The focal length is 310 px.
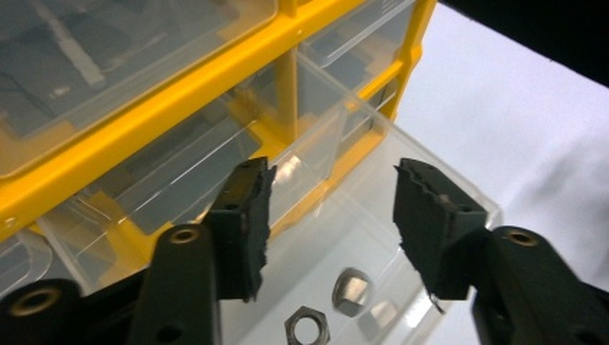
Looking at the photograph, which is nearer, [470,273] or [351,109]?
[470,273]

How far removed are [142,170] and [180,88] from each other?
0.12m

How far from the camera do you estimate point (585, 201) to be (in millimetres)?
327

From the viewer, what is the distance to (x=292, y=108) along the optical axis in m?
0.17

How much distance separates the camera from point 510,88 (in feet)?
1.31

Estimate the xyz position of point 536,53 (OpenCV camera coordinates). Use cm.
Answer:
(32.3, -16.6, 43.1)

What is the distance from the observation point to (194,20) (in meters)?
0.10

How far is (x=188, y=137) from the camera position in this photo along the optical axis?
8.80 inches

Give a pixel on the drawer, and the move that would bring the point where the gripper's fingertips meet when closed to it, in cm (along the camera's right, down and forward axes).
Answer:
(371, 212), offset (5.8, 3.2, 20.4)

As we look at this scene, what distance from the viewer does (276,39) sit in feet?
0.41

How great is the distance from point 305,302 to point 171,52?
0.24 metres

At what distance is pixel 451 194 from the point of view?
0.269ft

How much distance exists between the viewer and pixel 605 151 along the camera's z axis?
356 mm

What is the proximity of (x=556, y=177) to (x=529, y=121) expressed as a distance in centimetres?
7.7

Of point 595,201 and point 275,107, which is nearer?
point 275,107

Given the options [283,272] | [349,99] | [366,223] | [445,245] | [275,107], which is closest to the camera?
[445,245]

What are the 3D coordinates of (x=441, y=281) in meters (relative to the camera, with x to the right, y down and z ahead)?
(0.035, 0.028, 0.080)

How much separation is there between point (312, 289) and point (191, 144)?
164mm
